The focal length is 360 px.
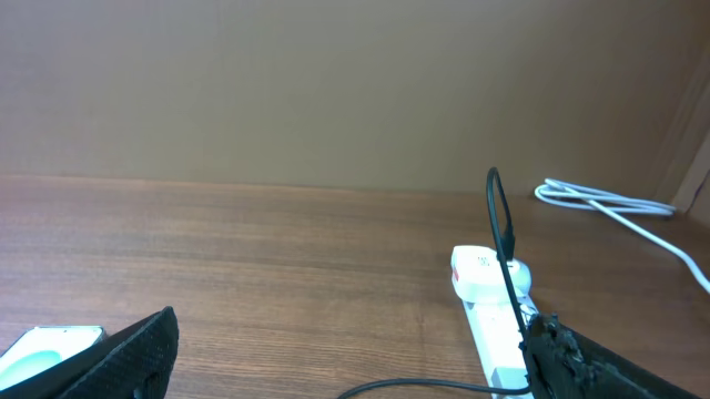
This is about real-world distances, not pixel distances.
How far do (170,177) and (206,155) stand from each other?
8.7 centimetres

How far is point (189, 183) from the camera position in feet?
2.12

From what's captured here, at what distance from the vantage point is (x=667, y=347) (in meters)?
0.34

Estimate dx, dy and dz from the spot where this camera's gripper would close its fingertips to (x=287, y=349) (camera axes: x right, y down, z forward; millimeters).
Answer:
(-57, 101, 226)

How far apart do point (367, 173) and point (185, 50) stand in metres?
0.35

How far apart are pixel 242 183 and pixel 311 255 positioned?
26.6cm

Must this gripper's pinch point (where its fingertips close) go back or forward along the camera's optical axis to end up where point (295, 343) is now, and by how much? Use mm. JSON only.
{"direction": "forward", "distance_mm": 233}

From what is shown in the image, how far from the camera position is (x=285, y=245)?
47.5cm

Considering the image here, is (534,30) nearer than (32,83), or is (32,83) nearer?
(534,30)

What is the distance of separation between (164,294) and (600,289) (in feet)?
1.60

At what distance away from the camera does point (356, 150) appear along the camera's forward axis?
623mm

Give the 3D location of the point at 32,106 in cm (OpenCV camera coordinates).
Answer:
(-54.1, -15.5, 60.5)

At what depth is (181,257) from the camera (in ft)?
1.45

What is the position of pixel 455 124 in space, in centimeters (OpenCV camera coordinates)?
(17.3, -12.3, 60.0)

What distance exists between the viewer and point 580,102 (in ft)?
1.90

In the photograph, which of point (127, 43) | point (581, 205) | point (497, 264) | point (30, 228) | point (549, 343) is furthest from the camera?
point (581, 205)

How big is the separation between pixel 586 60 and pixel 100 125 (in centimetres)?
80.4

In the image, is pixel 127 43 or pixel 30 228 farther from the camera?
pixel 127 43

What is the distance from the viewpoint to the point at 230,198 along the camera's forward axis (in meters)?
0.59

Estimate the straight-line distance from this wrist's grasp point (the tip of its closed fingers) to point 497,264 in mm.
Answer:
289

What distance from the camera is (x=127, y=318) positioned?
346mm

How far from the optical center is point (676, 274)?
44.5 centimetres

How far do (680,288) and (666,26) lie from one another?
384 mm

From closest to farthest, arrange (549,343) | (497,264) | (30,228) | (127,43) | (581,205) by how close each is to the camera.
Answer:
1. (549,343)
2. (497,264)
3. (30,228)
4. (127,43)
5. (581,205)

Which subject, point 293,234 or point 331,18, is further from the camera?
point 331,18

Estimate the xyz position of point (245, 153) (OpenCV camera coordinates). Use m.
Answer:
(-0.186, -0.079, 0.632)

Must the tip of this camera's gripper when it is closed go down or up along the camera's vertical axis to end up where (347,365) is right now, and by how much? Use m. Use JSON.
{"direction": "down", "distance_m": 0.108}
